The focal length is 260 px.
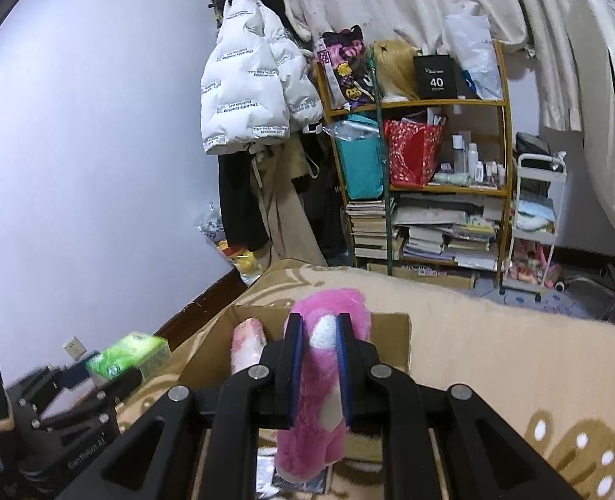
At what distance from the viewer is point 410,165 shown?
87.6 centimetres

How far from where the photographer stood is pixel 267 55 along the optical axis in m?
0.704

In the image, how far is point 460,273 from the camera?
3.278 feet

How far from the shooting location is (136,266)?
981 mm

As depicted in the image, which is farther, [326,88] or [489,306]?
[326,88]

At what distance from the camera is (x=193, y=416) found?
0.061 meters

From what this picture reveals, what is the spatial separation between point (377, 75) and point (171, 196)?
100.1 centimetres

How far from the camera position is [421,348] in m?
0.344

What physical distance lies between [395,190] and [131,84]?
48.62 inches

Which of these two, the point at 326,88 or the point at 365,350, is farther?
the point at 326,88

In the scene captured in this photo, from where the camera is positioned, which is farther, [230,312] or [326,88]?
[326,88]

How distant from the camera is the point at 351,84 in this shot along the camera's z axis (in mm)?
822

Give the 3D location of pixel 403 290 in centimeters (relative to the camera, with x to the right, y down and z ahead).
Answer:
(18.1, 7.7, 47.0)

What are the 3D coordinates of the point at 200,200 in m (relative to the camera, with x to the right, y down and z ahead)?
(-0.520, -0.239, 1.186)

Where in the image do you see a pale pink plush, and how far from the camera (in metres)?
(247, 345), 0.307 metres

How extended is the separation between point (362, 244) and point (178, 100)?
1109 mm

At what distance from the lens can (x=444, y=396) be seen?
6.4cm

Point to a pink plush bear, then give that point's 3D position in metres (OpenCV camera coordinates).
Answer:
(314, 418), at (0.002, 0.068, 0.090)

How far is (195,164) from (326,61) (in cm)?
75.1
